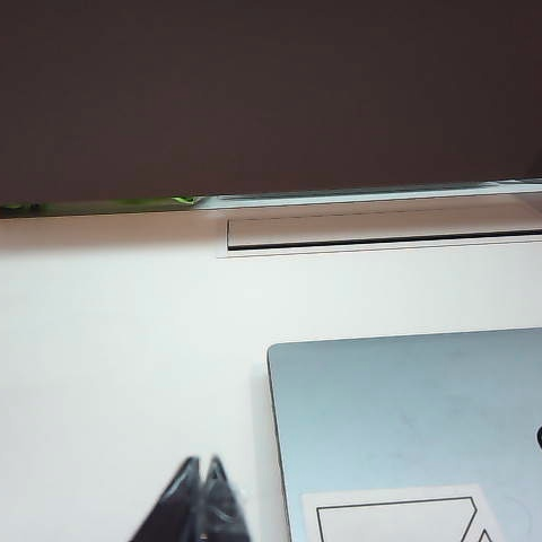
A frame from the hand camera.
Relative to the end effector, the laptop at (447, 417) falls on the right.
The approach-axis offset between the TCP and the laptop at (447, 417) is 15.9 cm.
